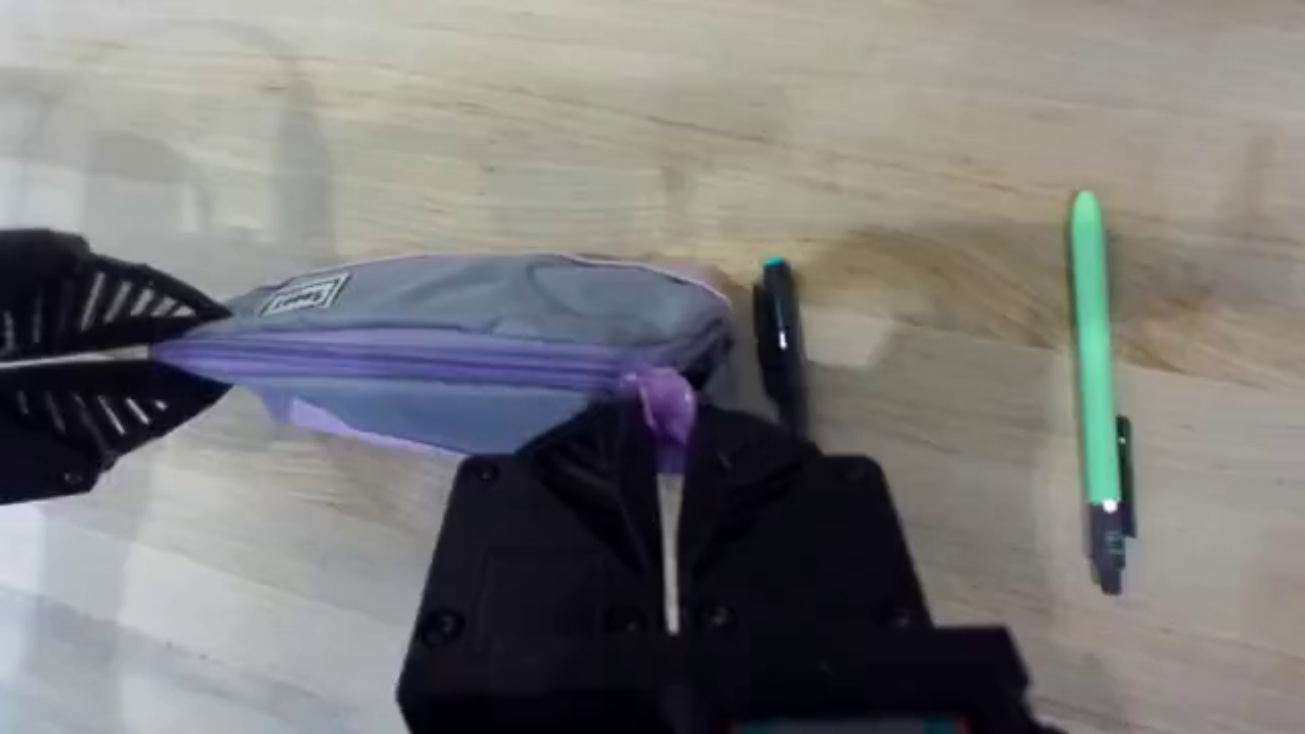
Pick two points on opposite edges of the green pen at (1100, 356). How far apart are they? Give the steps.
Physical size ≈ 14.5 cm
Opposite edges: (1091, 194), (1115, 593)
Size in the image = √((1115 − 1091)² + (593 − 194)²) = 400 px
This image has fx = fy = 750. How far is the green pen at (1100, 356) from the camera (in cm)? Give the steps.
Depth = focal length × physical size ÷ size in the image = 750 × 14.5 ÷ 400 = 27.2 cm
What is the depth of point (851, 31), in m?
0.29
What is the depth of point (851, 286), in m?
0.30
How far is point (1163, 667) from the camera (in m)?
0.28
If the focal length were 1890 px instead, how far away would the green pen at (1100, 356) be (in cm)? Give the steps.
Depth = focal length × physical size ÷ size in the image = 1890 × 14.5 ÷ 400 = 68.5 cm
